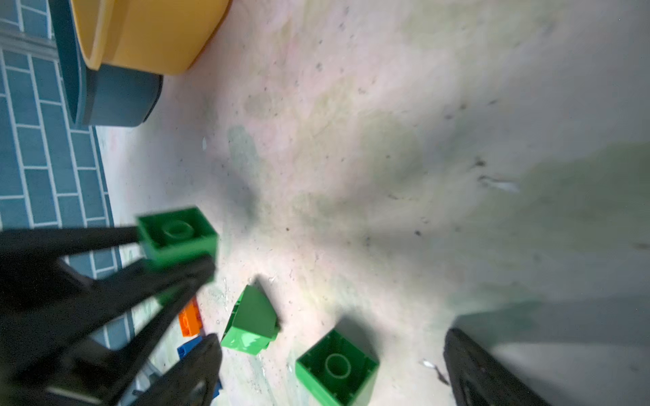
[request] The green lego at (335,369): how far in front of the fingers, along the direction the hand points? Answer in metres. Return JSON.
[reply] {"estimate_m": 0.010}
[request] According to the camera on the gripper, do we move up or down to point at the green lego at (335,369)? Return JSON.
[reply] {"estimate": "down"}
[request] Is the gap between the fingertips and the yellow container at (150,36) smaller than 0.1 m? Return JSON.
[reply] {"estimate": false}
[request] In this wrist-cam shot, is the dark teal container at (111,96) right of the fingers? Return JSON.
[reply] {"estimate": false}
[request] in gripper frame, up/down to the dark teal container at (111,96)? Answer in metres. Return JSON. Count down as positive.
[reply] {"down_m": -0.080}
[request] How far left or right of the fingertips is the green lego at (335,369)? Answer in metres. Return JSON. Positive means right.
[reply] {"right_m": 0.004}
